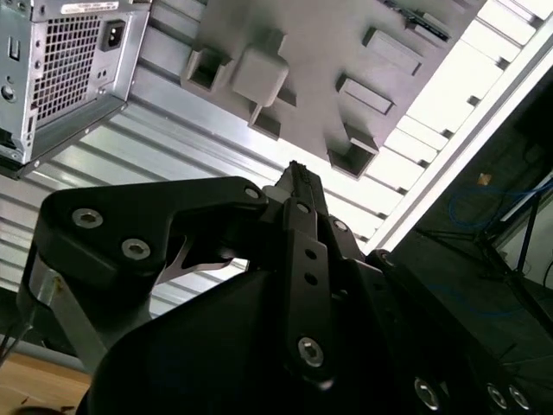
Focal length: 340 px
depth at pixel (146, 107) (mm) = 363
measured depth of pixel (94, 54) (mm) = 276
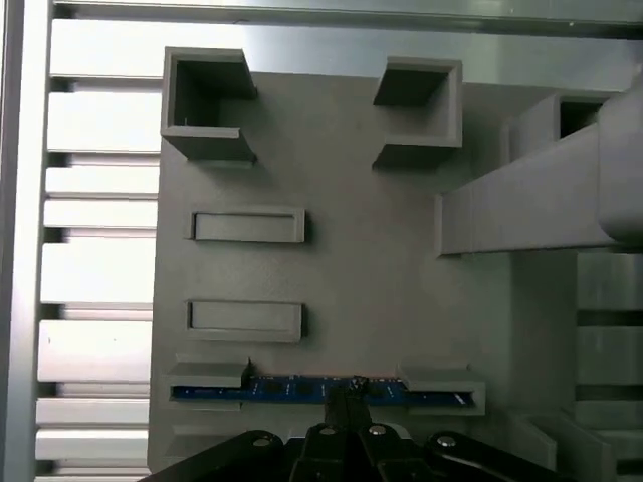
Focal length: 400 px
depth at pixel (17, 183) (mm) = 204
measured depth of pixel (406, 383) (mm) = 182
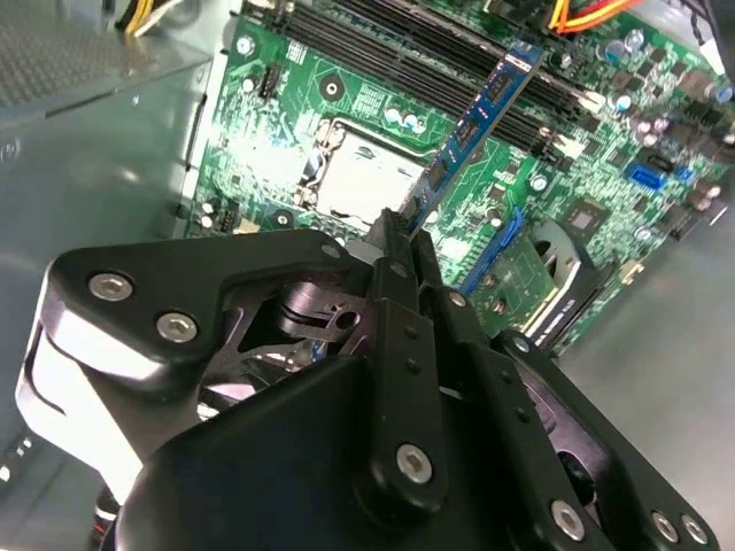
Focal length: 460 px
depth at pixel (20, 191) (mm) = 114
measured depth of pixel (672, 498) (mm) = 90
